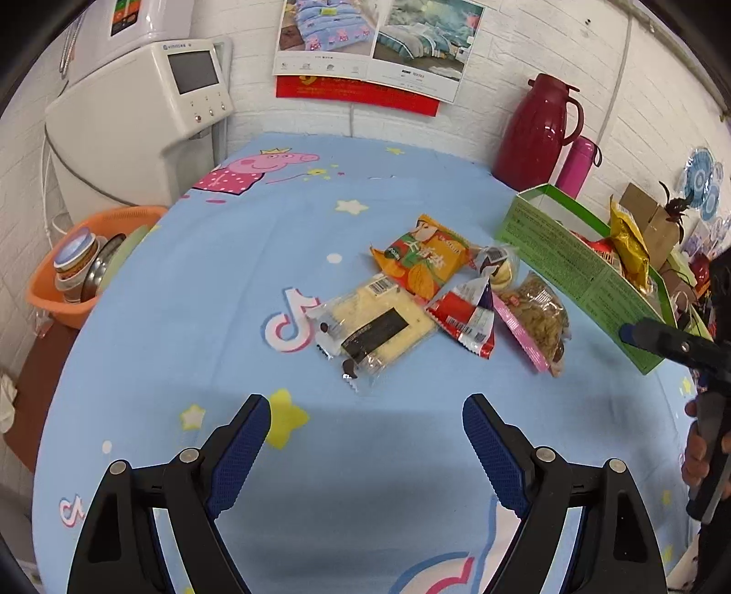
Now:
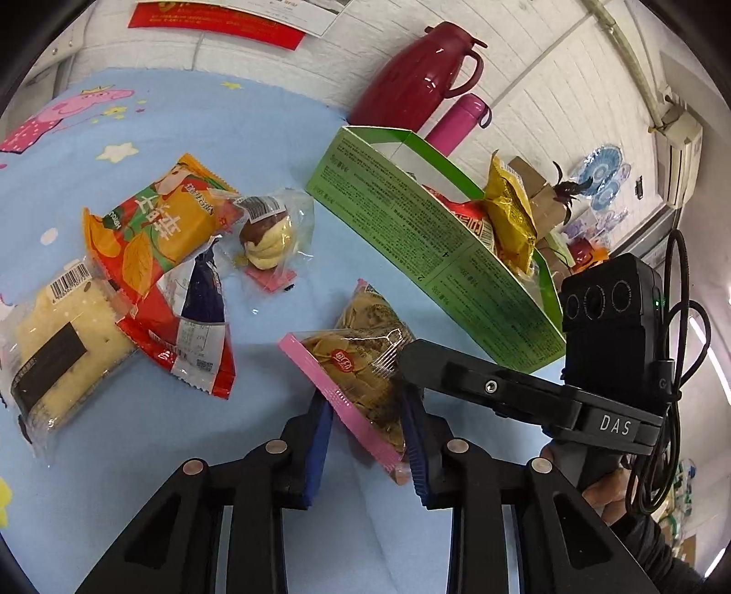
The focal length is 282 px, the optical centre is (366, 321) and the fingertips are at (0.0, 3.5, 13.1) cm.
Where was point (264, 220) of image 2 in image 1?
[499, 261]
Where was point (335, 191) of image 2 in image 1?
[517, 240]
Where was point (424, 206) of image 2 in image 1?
[576, 247]
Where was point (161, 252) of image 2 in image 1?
[438, 276]
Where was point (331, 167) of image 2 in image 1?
[512, 224]
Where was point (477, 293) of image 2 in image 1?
[614, 305]
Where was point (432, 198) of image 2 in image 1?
[579, 240]
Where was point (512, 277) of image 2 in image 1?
[637, 293]
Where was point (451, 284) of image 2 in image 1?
[597, 300]
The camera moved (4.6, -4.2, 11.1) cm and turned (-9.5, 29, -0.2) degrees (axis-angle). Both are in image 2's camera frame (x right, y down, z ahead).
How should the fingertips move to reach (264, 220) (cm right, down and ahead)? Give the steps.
Same point in image 1: (499, 261)
Lens distortion: too large to triangulate
Depth by eye ≈ 13.2 cm
Right of the camera ≈ -5.3 cm
Down from the camera ≈ -5.2 cm
From the fingertips = (right, down, depth) − fingertips = (-5.3, -5.2, 13.2) − (0.0, 3.5, 13.1) = (-5.3, -8.7, 0.1) cm
If I closed now, would that point be between the fingertips? no
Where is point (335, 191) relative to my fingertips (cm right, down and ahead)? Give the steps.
Same point in image 1: (517, 240)
Lens distortion: too large to triangulate
Depth by eye ≈ 21.7 cm
Right of the camera ≈ -2.7 cm
Down from the camera ≈ -10.8 cm
From the fingertips = (right, down, depth) − fingertips = (-2.7, -10.8, 21.7) − (0.0, 3.5, 13.1) = (-2.7, -14.3, 8.6) cm
If I closed now, would that point be between the fingertips? no
